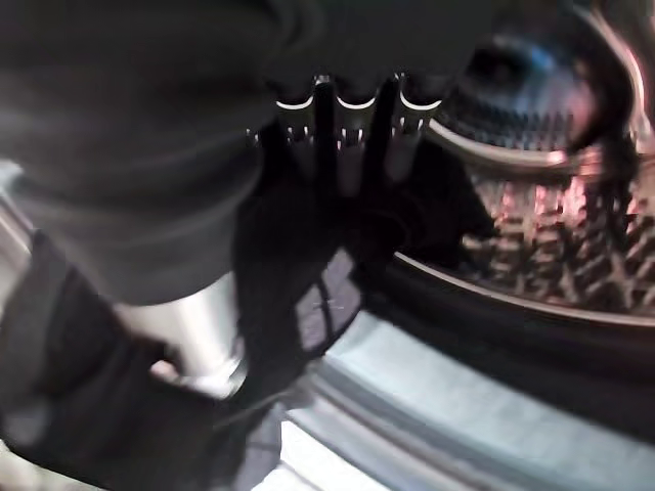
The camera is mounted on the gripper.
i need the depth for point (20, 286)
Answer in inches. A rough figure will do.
4
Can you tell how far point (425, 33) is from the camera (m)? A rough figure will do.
0.06
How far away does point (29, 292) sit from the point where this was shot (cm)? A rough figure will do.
10
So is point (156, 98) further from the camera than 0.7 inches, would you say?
Yes
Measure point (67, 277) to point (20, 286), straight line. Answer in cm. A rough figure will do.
2
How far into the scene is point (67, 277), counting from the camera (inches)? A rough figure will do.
4
